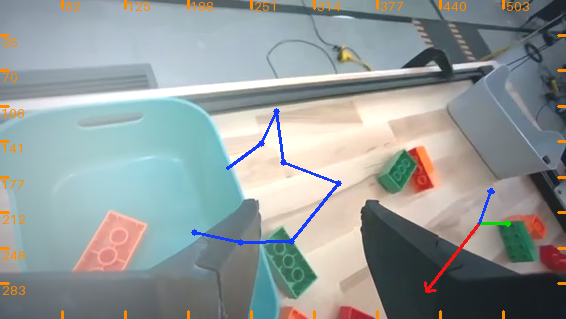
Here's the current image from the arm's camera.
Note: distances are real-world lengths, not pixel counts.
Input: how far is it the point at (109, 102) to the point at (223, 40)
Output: 141.1 cm.
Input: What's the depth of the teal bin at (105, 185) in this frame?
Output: 25.6 cm.
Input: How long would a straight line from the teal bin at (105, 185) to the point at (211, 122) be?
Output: 11.5 cm.
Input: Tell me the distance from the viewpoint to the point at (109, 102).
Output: 21.6 cm.
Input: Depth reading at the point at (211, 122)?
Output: 23.8 cm.
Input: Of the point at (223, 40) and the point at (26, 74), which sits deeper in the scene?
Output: The point at (223, 40).
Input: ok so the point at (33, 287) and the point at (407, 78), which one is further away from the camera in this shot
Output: The point at (407, 78).
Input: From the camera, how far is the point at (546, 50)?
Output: 341.4 cm.
